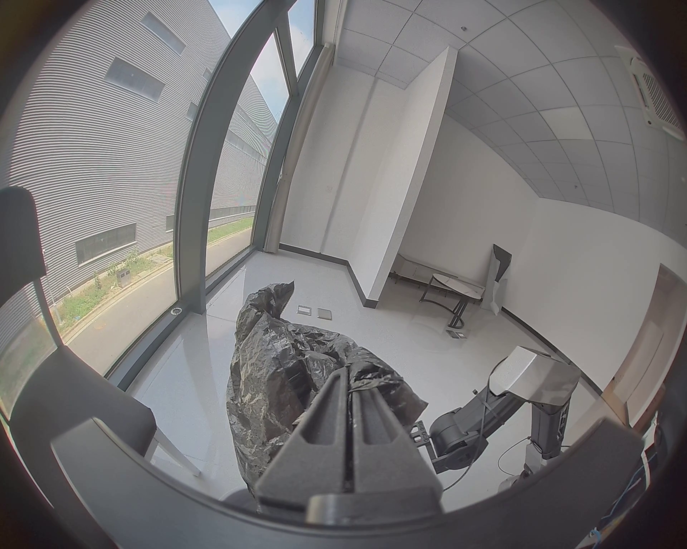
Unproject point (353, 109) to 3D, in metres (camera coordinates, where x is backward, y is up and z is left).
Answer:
(-2.042, 2.312, -0.144)

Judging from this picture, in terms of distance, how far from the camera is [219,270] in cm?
144.6

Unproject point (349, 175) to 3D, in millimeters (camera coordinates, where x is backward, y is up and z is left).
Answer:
(-2434, 1416, -90)

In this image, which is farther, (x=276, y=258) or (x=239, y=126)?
(x=276, y=258)

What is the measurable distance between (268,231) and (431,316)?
2.328 m

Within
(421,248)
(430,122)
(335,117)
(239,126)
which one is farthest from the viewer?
(421,248)

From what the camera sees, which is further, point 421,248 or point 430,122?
point 421,248

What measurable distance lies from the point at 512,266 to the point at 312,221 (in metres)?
4.050

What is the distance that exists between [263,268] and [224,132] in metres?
1.428

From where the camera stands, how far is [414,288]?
287.3 cm

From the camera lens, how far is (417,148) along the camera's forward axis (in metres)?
1.410

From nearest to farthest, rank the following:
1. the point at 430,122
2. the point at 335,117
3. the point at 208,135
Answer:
1. the point at 208,135
2. the point at 430,122
3. the point at 335,117

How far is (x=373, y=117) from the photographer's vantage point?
2.105 m

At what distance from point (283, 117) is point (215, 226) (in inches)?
65.13

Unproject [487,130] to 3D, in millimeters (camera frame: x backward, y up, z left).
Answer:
(-2024, 2352, -2357)

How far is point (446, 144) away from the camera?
2.286m

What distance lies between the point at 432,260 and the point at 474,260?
0.984 meters

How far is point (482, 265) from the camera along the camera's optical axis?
3077 millimetres

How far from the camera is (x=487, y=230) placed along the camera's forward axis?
9.331 ft

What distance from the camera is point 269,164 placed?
1979 mm

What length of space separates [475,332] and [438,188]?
2.158 meters

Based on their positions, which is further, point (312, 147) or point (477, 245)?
point (477, 245)

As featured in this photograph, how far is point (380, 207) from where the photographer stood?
205.3 centimetres
